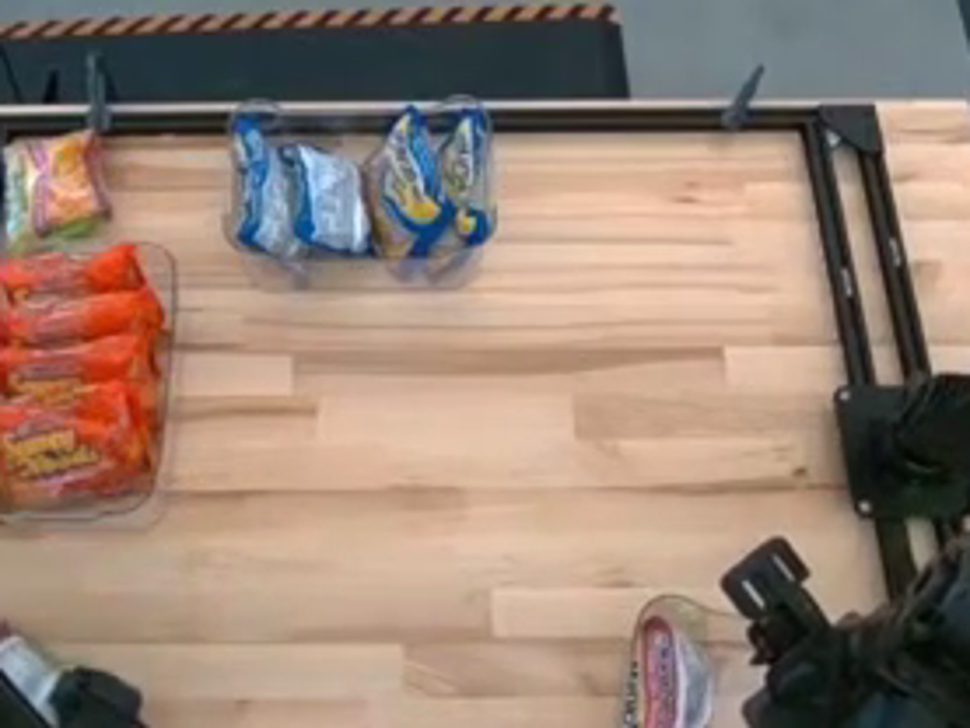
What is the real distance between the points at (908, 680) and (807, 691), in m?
0.10
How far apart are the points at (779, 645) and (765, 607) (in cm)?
2.9
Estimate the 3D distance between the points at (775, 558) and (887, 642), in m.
0.15
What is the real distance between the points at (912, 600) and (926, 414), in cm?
33.2
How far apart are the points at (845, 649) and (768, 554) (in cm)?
8.1
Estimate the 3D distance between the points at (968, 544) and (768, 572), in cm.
16.6
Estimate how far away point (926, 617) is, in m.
0.59
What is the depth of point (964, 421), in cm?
88.0
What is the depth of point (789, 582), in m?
0.74
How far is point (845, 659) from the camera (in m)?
0.68
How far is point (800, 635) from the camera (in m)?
0.74
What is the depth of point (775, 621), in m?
0.74
